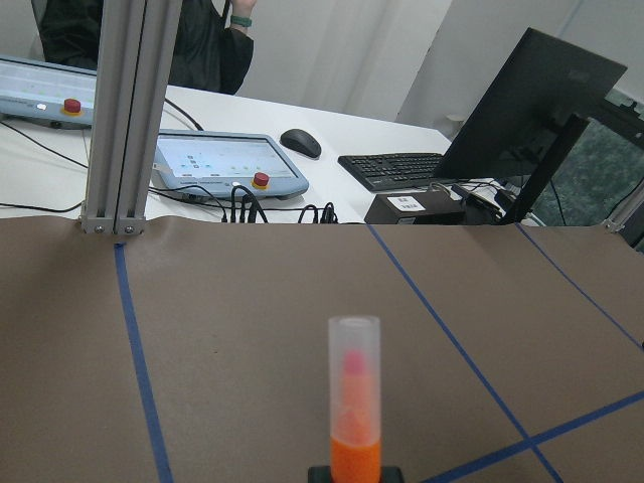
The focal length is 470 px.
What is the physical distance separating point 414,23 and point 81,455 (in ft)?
7.464

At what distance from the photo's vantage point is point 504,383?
601 millimetres

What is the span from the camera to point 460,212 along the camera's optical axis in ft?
3.481

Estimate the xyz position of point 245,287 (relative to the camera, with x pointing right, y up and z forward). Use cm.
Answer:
(-9.4, -5.3, 56.9)

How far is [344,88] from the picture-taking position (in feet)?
8.343

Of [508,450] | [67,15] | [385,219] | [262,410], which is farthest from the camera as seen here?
[67,15]

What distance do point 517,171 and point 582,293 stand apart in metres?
0.390

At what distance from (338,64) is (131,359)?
2.305 m

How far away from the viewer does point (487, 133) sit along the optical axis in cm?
96.4

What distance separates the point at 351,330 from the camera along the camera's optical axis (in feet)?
0.461

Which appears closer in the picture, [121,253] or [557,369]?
[121,253]

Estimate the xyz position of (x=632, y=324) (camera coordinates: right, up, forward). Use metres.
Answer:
(0.569, -0.149, 0.853)

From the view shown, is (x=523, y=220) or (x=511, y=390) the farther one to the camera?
(x=523, y=220)

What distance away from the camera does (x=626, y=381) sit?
27.68 inches

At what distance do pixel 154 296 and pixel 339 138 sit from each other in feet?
3.012

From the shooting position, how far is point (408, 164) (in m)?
1.300

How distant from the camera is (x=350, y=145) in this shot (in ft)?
4.296

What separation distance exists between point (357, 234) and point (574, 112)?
27.86 inches

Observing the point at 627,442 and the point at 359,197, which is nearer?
the point at 627,442

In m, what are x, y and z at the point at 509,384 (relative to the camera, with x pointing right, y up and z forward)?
(0.242, -0.182, 0.602)

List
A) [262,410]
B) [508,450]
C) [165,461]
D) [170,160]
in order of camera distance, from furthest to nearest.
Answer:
[170,160]
[508,450]
[262,410]
[165,461]

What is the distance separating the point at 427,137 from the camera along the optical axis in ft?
5.273

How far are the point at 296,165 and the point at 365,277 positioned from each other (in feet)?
1.636
